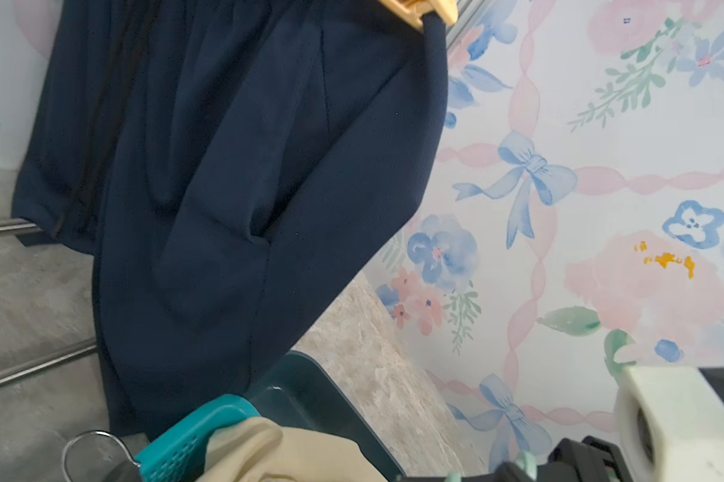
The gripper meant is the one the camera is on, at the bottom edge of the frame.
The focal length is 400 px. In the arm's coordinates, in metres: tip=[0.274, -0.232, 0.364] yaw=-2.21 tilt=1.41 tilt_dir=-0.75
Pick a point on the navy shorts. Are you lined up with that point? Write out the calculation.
Navy shorts: at (245, 136)
Spot straight below the gripper: below the image
Error right in the image ~ -0.041 m
Error up in the image ~ 0.193 m
Image right, in the arm's axes = (cos(yaw), sin(yaw)) = (cos(-2.21), sin(-2.21)) = (-0.597, -0.803)
Image up, in the arm's axes = (-sin(yaw), cos(yaw)) = (0.803, -0.597)
Move = error right * image right + error up * image up = -0.041 * (-0.597, -0.803) + 0.193 * (0.803, -0.597) = (0.179, -0.082) m
New position = tip + move = (0.274, -0.232) + (0.179, -0.082) = (0.453, -0.314) m
Distance to move = sqrt(0.179**2 + (-0.082)**2) = 0.197 m
Lined up (within 0.02 m)? 0.197 >= 0.02, so no
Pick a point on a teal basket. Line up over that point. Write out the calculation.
Teal basket: at (183, 450)
Spot straight below the gripper: below the image
Error right in the image ~ 0.032 m
Error up in the image ~ 0.132 m
Image right, in the arm's axes = (cos(yaw), sin(yaw)) = (cos(-2.21), sin(-2.21)) = (-0.597, -0.803)
Image up, in the arm's axes = (-sin(yaw), cos(yaw)) = (0.803, -0.597)
Move = error right * image right + error up * image up = 0.032 * (-0.597, -0.803) + 0.132 * (0.803, -0.597) = (0.087, -0.105) m
New position = tip + move = (0.274, -0.232) + (0.087, -0.105) = (0.361, -0.337) m
Distance to move = sqrt(0.087**2 + (-0.105)**2) = 0.136 m
Lined up already (within 0.02 m)? 0.136 >= 0.02, so no
